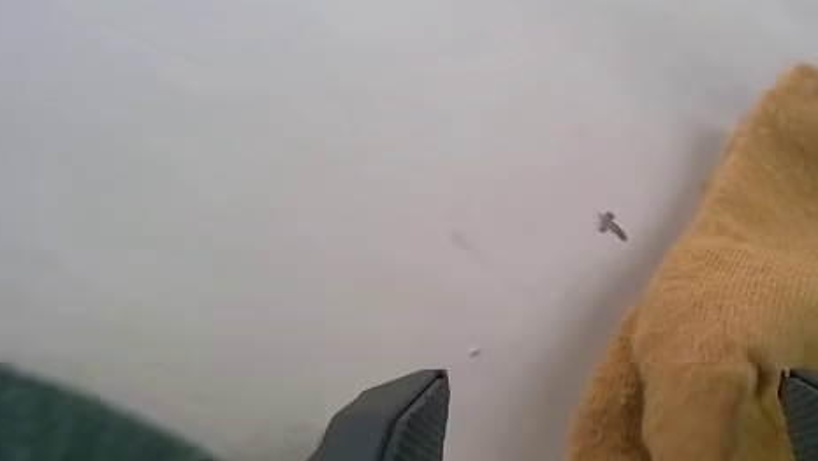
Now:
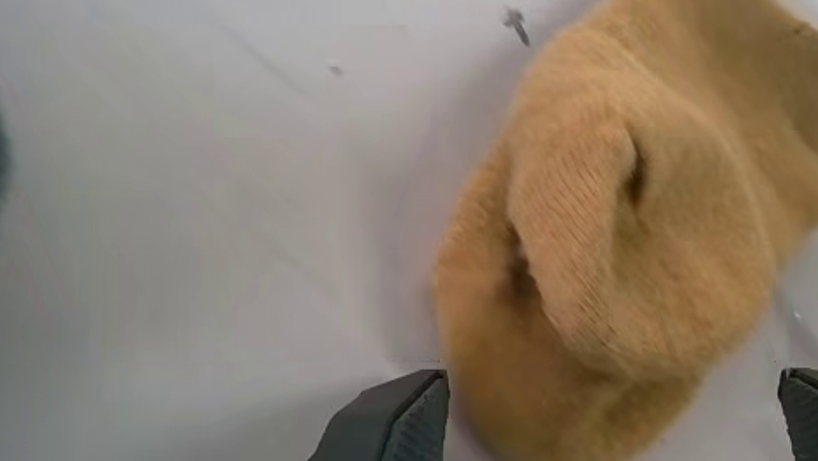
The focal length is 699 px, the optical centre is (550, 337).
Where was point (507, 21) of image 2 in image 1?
[602, 227]
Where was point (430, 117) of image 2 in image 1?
[564, 347]
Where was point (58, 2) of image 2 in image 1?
[282, 384]
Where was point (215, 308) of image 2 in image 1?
out of view
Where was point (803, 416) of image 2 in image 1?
on the gripper
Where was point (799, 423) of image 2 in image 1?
on the gripper
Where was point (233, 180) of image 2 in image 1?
out of view
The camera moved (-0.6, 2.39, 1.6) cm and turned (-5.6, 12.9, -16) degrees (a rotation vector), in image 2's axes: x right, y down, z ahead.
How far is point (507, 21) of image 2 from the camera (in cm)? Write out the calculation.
In image 1: (602, 227)
Lens distortion: small
Without the rotation = (602, 227) rotated by (5.6, -12.9, 16) degrees = (484, 153)
Shift in y = 153 - 21 = 132 px
Pixels from centre = 153 - 337 = -184 px
Depth = (focal length * move down - pixels from centre * move ahead) / shift = (699 * 2.39 - (-184) * 1.6) / 132 = (1670.61 - (-294.4)) / 132 = 1965.01 / 132 = 14.9 cm
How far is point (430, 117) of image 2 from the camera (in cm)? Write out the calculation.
In image 1: (564, 347)
Lens distortion: small
Without the rotation = (564, 347) rotated by (5.6, -12.9, 16) degrees = (413, 260)
Shift in y = 260 - 117 = 143 px
Pixels from centre = 260 - 337 = -77 px
Depth = (focal length * move down - pixels from centre * move ahead) / shift = (699 * 2.39 - (-77) * 1.6) / 143 = (1670.61 - (-123.2)) / 143 = 1793.81 / 143 = 12.5 cm
